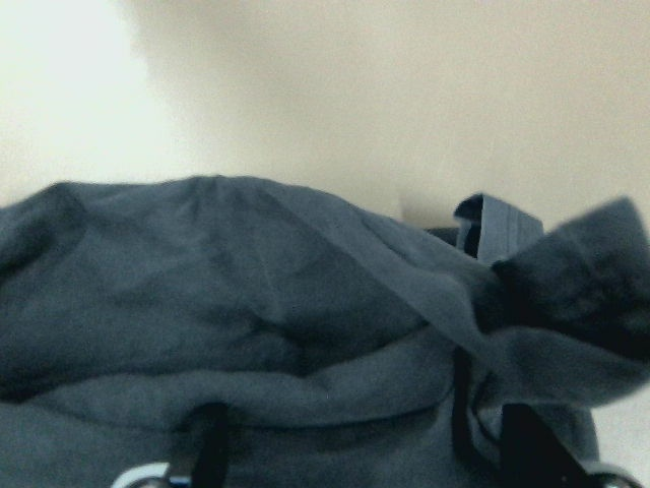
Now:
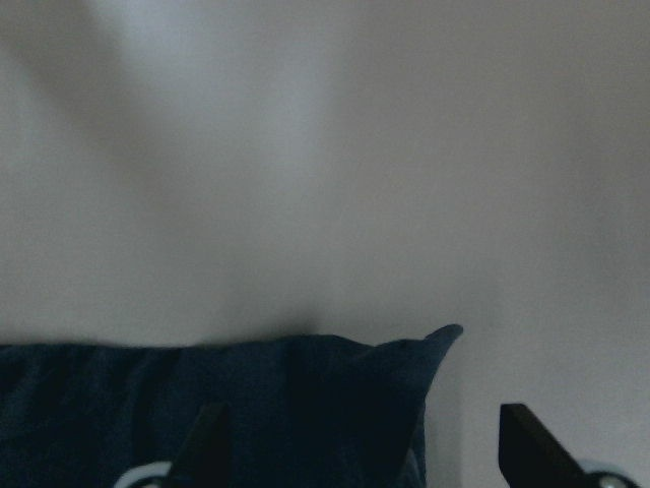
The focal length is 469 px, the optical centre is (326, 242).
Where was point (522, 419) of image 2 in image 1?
on the gripper
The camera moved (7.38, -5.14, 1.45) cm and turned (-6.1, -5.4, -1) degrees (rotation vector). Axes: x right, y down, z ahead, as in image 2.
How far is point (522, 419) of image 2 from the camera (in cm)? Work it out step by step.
In image 1: it moves with the camera, so can't triangulate
Depth by eye ≈ 12.6 cm
